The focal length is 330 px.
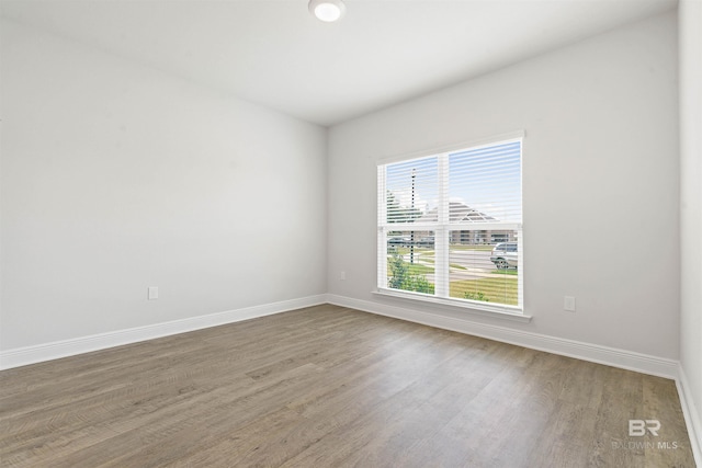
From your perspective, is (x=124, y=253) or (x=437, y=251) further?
(x=437, y=251)

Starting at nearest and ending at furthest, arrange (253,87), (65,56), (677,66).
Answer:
1. (677,66)
2. (65,56)
3. (253,87)

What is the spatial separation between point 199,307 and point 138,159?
168 cm

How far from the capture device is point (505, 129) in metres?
3.29

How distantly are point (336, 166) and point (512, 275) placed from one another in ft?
9.50

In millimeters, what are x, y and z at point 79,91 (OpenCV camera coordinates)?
(-2411, -1267, 2955)

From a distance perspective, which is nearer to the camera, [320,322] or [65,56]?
[65,56]

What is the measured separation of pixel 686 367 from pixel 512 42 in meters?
2.73

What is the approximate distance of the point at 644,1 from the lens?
238cm

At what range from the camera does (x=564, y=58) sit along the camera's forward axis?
2930 mm

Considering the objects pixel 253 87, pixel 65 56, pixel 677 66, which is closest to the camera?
pixel 677 66

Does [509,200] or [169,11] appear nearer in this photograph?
[169,11]

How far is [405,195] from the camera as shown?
424cm

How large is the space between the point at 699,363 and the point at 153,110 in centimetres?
453

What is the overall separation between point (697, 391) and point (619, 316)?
1051mm

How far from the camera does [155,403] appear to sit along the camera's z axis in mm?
2062

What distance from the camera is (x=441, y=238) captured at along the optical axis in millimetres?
3854

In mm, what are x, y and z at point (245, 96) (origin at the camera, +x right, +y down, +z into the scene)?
(-1290, -1671, 4055)

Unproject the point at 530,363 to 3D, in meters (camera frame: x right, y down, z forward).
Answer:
(1.46, 1.05, 2.70)

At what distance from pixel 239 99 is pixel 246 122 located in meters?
0.27

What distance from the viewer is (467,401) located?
2.10 m

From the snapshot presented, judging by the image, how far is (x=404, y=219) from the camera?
4.25 metres

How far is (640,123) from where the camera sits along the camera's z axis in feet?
8.45
